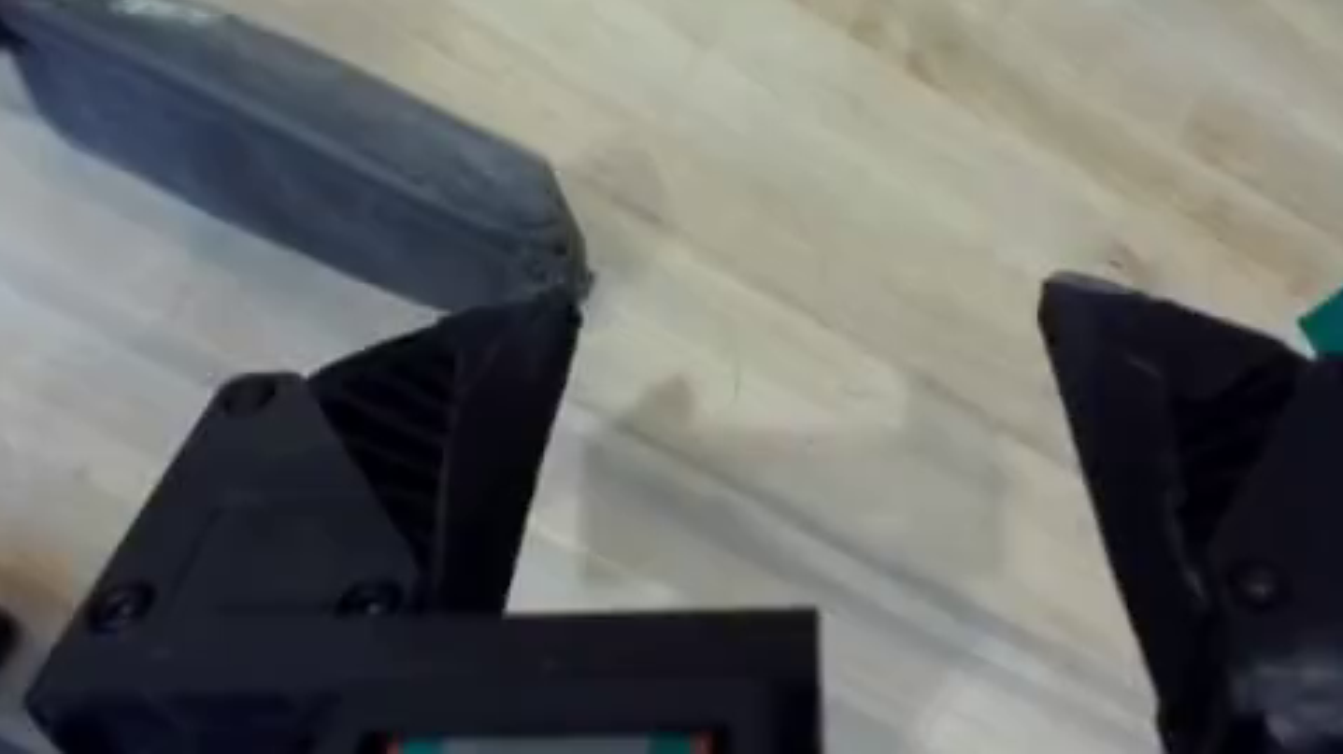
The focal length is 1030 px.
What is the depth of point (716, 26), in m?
0.509
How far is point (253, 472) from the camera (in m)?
0.126
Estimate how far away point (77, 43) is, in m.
0.367
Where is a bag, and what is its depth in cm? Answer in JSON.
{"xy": [287, 166], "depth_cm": 38.5}
